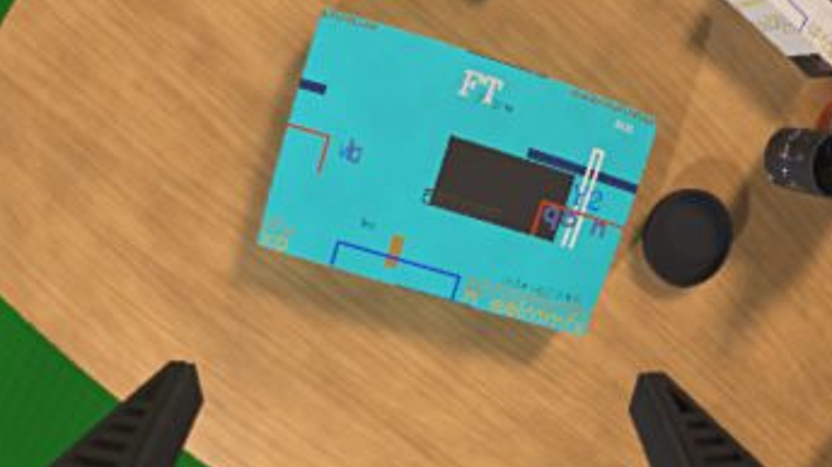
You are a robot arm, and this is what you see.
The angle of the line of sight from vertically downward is 12°.
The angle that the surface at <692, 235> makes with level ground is 0°.
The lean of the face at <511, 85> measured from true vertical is 90°.
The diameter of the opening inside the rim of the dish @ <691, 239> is 0.06 meters.
